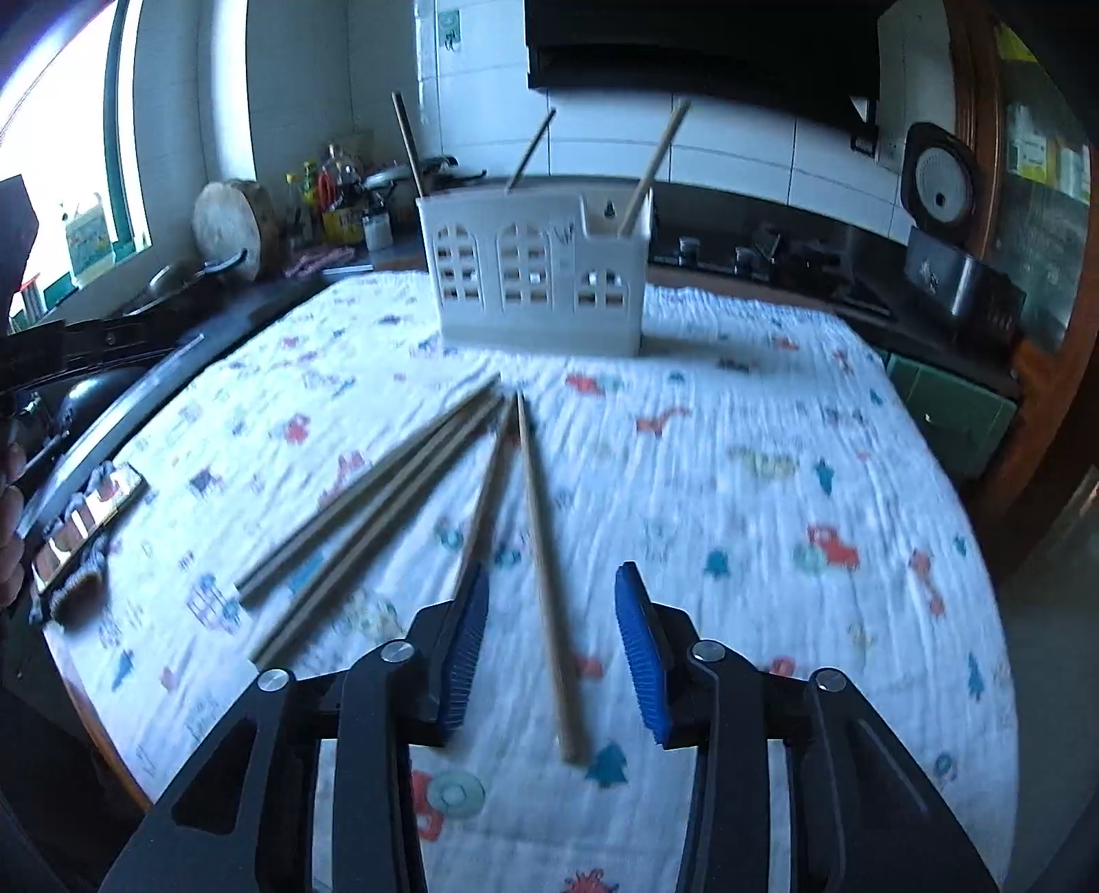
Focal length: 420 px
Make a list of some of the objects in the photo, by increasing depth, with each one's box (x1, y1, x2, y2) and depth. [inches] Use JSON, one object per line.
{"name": "wooden chopstick", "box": [517, 392, 589, 765], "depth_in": 5.4}
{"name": "wooden chopstick", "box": [237, 375, 499, 607], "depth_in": 8.4}
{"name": "wooden chopstick", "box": [454, 396, 518, 594], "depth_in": 8.6}
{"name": "wooden chopstick", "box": [250, 396, 501, 670], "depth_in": 9.8}
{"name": "wooden chopstick", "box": [617, 100, 691, 238], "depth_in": 11.5}
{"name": "white plastic basket", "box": [418, 183, 652, 356], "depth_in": 12.3}
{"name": "gas stove", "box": [650, 226, 895, 319], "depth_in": 28.7}
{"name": "dish soap bottle", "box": [284, 173, 312, 251], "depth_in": 30.9}
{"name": "dish soap bottle", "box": [302, 161, 324, 240], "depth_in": 31.5}

